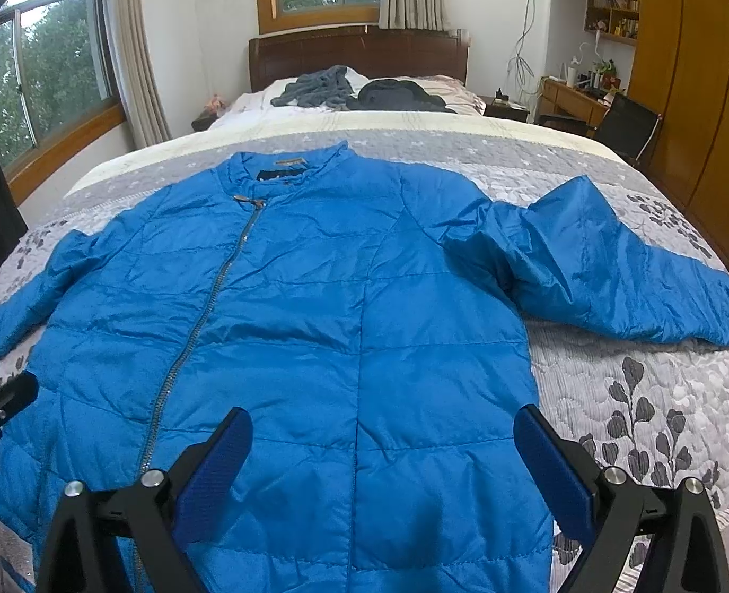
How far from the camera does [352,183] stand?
0.327m

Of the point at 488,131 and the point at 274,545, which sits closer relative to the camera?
the point at 274,545

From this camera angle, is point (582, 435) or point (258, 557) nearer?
point (258, 557)

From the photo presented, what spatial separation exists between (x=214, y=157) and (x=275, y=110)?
1.670 meters

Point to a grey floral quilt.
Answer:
(675, 403)

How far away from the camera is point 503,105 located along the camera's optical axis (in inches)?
81.19

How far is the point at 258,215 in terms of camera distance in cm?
31.6

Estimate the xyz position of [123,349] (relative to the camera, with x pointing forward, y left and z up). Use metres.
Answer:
(0.208, 0.195, -0.039)

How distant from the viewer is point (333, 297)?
0.232 m

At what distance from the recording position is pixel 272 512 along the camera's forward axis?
0.136 meters

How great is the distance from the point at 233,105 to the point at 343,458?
267.9cm

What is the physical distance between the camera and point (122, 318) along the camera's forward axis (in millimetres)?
230

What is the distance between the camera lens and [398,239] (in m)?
0.268

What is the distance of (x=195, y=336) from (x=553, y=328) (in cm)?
27.0

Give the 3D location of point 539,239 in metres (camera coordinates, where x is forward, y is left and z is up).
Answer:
(0.212, -0.128, 0.043)

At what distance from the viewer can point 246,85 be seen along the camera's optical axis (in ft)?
7.560

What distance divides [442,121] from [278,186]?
1.289 ft

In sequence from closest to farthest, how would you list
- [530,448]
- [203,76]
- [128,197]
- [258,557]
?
1. [530,448]
2. [258,557]
3. [128,197]
4. [203,76]

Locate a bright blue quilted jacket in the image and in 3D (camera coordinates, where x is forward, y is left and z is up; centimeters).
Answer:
(298, 335), at (21.3, 4.4, -2.6)
